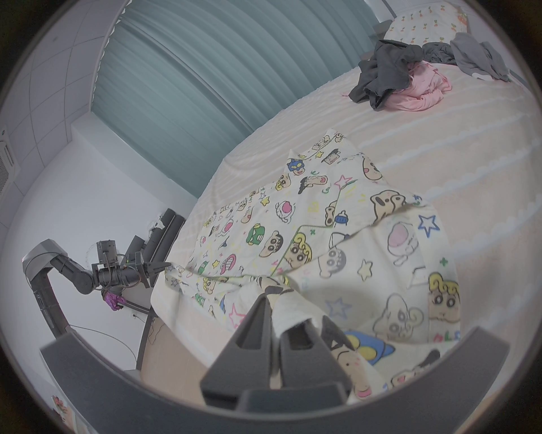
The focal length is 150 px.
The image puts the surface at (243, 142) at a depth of 1.21 m.
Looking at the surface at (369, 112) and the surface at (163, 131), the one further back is the surface at (163, 131).
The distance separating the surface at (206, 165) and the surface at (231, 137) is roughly 0.61 m.
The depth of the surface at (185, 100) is 1.18 m.
